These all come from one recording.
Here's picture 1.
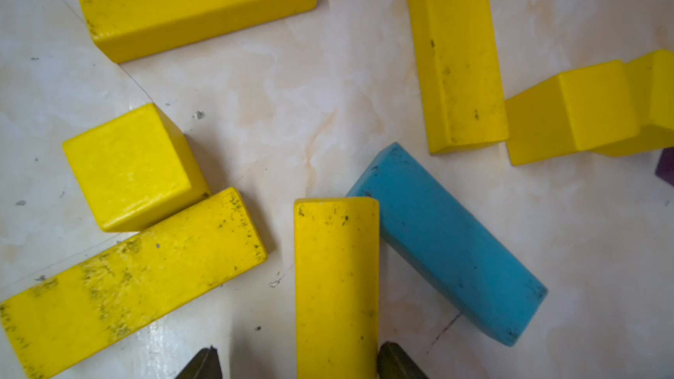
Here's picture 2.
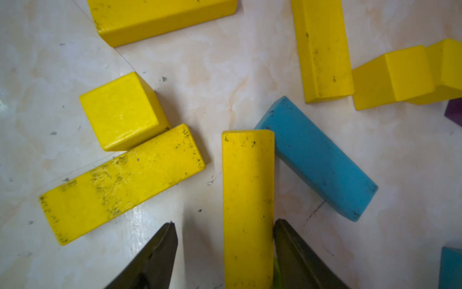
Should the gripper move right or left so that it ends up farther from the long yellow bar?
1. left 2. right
1. left

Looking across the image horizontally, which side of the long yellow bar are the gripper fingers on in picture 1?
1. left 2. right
1. left

